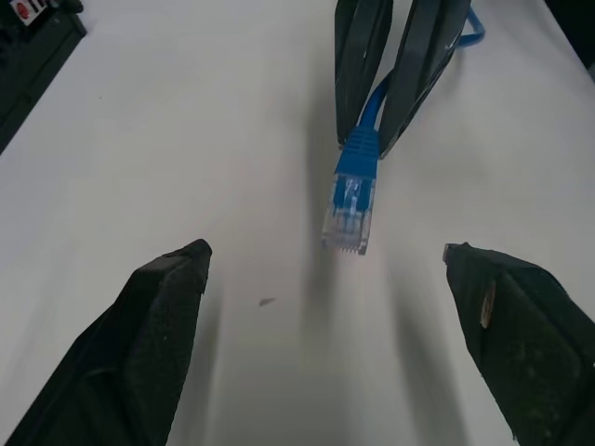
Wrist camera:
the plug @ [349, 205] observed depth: 9.7 centimetres
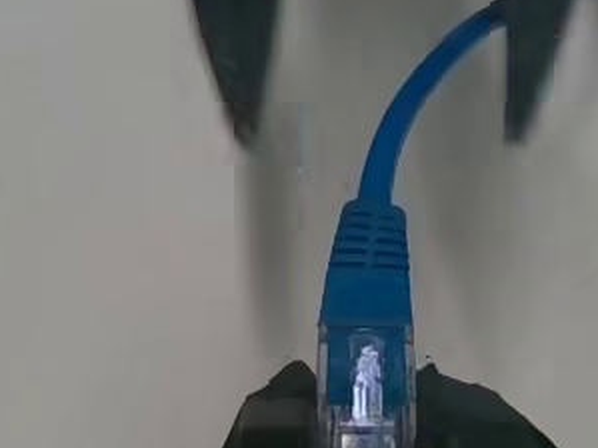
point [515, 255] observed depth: 18.0 centimetres
